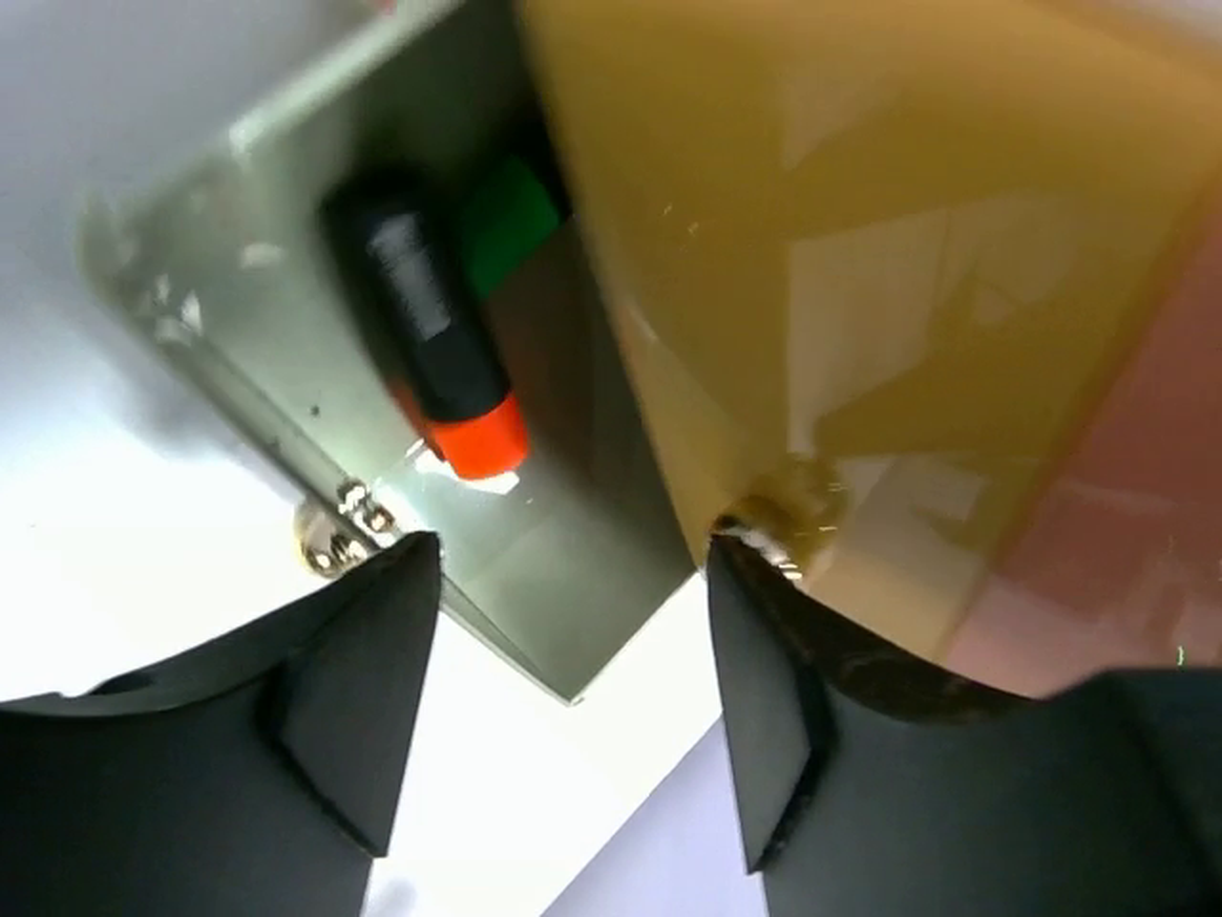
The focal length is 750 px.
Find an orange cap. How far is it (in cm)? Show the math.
Location: (482, 447)
Opposite edges: (444, 456), (524, 426)
Span in pixels = sqrt((524 - 444)^2 + (456 - 426)^2) = 85 px
Actual span: about 2.7 cm
Distance from the camera = focal length * actual span / span in pixels = 750 * 2.7 / 85 = 23.8 cm
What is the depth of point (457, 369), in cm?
20.2
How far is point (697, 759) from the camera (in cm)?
91.9
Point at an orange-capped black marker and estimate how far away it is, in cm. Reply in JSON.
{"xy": [401, 272], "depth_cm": 17.5}
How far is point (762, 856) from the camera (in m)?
0.10
